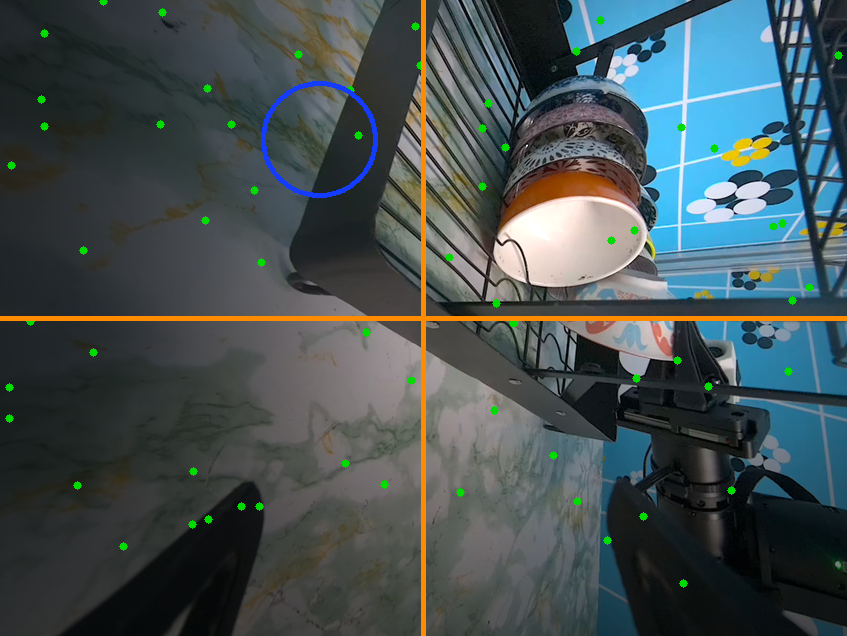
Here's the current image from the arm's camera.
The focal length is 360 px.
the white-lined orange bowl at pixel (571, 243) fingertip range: 28.9 cm
